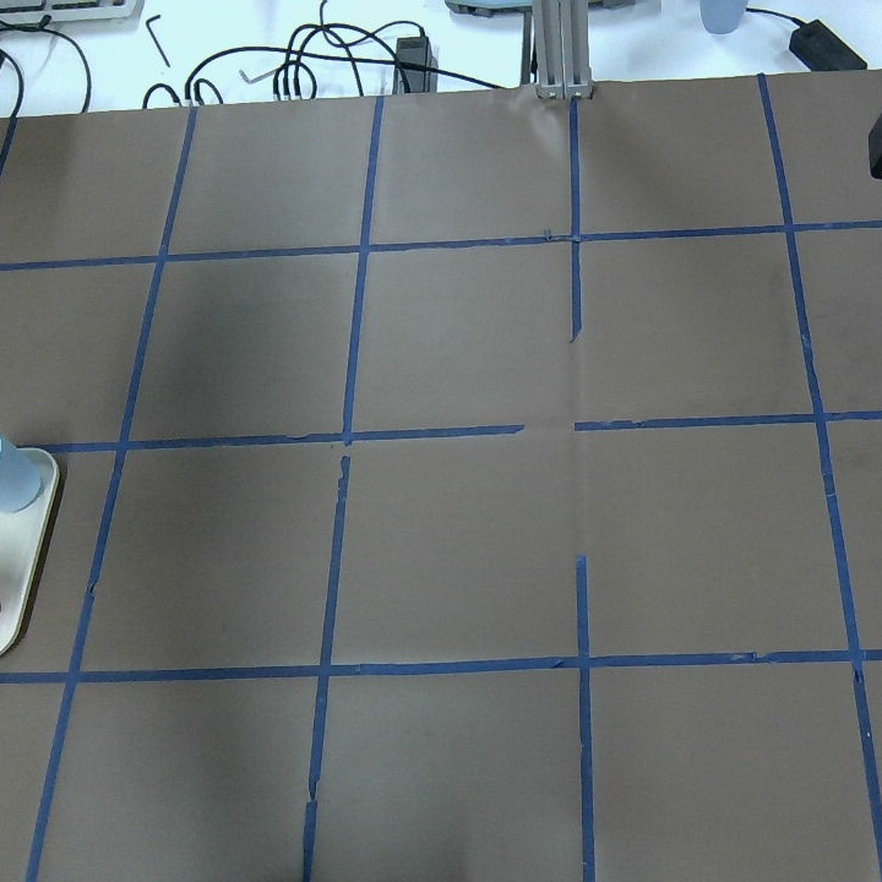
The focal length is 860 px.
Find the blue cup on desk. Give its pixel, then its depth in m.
(718, 16), 1.183 m
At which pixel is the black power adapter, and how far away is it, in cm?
(812, 44), 116.4 cm
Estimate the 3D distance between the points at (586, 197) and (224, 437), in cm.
48.7
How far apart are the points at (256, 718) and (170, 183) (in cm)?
66.0
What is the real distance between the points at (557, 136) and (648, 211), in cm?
15.8
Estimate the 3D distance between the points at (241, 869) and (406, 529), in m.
0.324
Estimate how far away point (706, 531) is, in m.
0.830
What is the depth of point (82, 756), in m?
0.775
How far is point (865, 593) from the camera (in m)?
0.798
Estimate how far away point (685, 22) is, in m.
1.220
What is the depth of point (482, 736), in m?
0.765
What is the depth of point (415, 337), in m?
0.941
